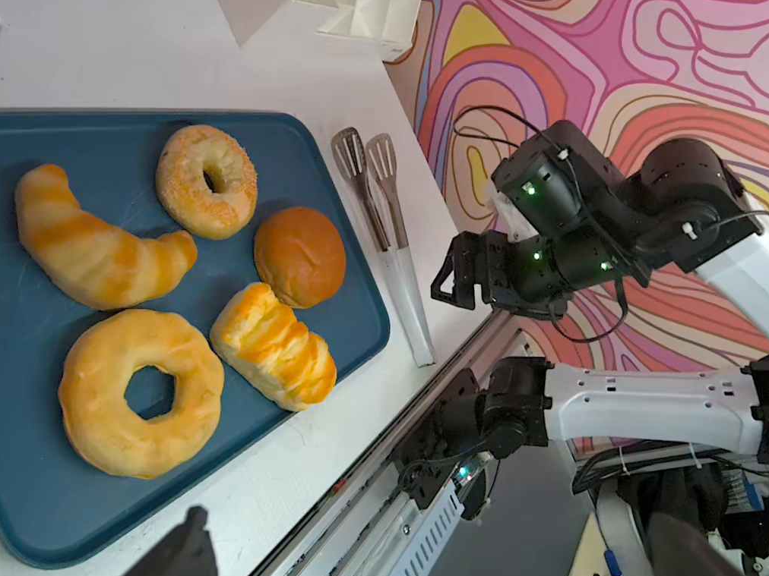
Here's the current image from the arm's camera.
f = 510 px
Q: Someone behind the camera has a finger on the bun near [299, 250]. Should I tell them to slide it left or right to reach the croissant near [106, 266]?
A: Left.
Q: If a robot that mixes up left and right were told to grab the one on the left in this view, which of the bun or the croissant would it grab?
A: The bun.
